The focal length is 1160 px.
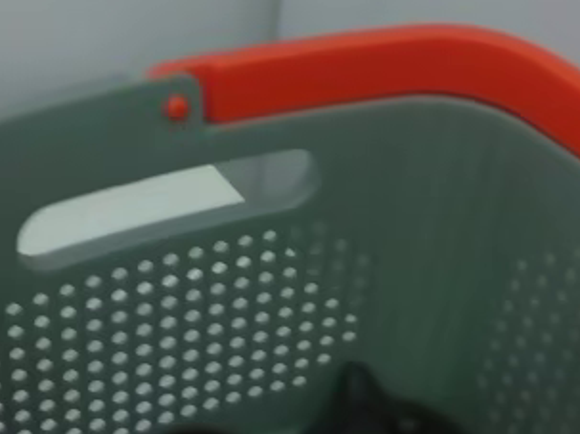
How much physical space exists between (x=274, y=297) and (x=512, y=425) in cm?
11.3

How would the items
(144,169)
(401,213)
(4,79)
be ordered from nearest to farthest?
(144,169) → (401,213) → (4,79)

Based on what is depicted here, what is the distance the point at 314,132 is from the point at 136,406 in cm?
13.3

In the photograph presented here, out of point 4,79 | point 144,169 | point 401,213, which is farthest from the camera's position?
point 4,79

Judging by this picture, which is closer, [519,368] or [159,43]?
[519,368]

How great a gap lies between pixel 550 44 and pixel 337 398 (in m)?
0.20

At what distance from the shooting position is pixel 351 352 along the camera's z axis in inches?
19.82

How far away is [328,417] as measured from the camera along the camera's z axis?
47.8cm

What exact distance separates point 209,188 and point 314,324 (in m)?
0.21

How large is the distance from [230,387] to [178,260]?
0.262 ft

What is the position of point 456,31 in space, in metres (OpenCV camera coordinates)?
(0.060, -0.067, 0.430)

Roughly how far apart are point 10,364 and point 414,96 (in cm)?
17.7

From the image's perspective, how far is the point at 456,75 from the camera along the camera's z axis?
1.411ft

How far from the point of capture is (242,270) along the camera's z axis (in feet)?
1.47

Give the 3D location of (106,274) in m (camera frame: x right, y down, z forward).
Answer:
(-0.066, 0.021, 0.414)

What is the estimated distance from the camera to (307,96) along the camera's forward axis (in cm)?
41.6

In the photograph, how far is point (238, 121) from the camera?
1.335ft

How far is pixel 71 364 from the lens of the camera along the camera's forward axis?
0.43m

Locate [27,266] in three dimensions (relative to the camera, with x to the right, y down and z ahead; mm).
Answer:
(-89, 17, 392)

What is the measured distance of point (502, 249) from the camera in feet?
1.49

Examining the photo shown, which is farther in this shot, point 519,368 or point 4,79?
point 4,79

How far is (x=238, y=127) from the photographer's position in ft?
1.34

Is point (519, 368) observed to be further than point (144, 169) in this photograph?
Yes
